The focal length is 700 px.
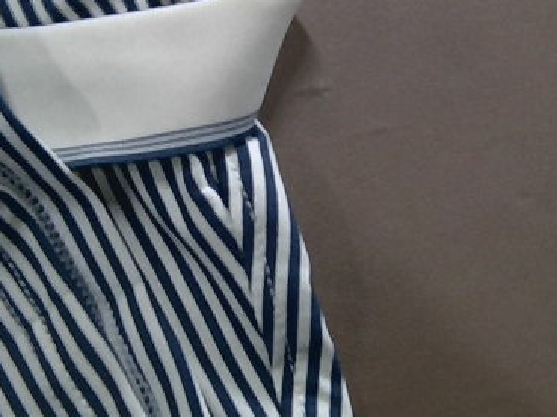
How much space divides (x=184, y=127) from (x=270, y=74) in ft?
0.104

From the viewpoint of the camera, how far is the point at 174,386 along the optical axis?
0.565 feet

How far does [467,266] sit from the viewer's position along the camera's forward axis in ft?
0.596

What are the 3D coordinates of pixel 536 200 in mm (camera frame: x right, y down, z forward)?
(66, -2, 183)

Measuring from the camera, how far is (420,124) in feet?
0.616

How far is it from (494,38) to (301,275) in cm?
8.2

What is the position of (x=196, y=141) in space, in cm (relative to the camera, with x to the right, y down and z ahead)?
(-2.0, -1.7, 17.5)

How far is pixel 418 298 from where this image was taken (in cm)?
18.1

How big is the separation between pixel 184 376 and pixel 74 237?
47 millimetres

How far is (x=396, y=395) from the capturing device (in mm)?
178

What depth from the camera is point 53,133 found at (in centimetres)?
18.0

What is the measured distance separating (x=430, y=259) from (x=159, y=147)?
0.075 meters

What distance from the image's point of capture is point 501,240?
0.182 metres

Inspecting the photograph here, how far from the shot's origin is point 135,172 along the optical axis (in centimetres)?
18.1

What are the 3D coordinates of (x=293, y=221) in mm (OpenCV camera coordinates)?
(4, 3, 177)

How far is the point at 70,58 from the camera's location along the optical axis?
7.17 inches

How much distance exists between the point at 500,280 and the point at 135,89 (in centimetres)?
10.5

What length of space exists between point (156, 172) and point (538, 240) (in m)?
0.099
